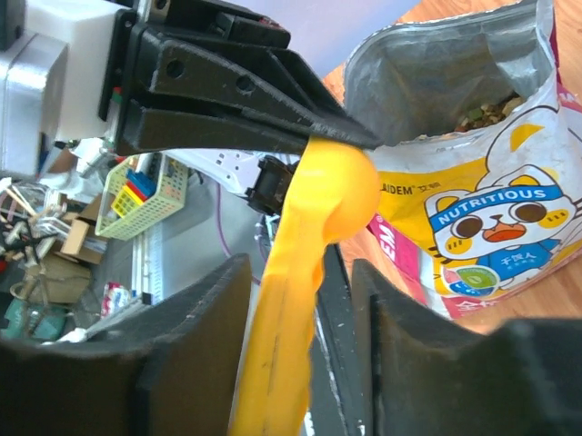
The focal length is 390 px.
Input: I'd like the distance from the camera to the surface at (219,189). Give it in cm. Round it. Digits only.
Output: 93
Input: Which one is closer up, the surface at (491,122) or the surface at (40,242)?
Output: surface at (491,122)
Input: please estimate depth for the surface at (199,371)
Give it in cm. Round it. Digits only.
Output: 9
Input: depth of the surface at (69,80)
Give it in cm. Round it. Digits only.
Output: 16
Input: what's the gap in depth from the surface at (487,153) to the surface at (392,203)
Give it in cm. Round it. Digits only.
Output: 8
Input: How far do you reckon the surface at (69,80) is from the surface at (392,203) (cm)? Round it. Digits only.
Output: 24
